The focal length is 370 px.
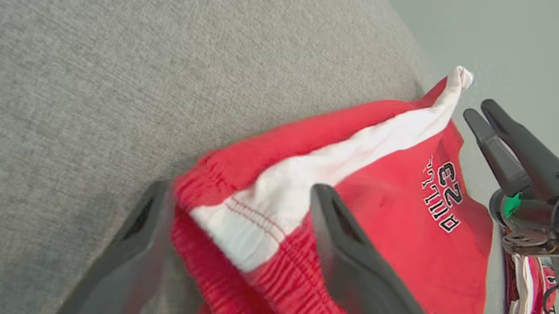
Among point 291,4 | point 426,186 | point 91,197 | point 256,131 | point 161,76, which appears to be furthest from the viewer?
point 426,186

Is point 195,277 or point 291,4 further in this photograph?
point 291,4

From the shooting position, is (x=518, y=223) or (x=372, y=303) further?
(x=518, y=223)

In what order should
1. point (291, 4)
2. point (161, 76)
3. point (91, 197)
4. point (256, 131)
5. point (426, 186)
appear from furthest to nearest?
point (426, 186) > point (291, 4) > point (256, 131) > point (161, 76) > point (91, 197)

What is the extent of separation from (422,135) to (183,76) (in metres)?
0.172

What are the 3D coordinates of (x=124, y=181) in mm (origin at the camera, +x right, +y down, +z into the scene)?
(-51, 8, 114)

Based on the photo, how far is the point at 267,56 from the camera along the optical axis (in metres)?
0.179

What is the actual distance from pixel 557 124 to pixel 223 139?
0.999m

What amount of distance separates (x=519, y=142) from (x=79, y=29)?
12.06 inches

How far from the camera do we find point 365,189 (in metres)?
0.194

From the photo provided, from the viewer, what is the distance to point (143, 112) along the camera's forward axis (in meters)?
0.123

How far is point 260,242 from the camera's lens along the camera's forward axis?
10.9 centimetres

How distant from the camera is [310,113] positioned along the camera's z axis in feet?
0.652

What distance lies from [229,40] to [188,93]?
37 millimetres

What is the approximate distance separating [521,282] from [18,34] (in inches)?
19.33

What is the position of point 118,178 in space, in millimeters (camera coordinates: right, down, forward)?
(-52, 7, 113)

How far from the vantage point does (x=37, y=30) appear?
0.100m

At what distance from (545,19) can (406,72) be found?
53.0 centimetres

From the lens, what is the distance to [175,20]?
0.140m

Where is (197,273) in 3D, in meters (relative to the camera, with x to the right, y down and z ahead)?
(-0.026, 0.037, 0.112)

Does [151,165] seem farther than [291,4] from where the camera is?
No

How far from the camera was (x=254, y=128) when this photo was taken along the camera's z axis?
0.538ft

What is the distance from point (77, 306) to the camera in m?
0.059
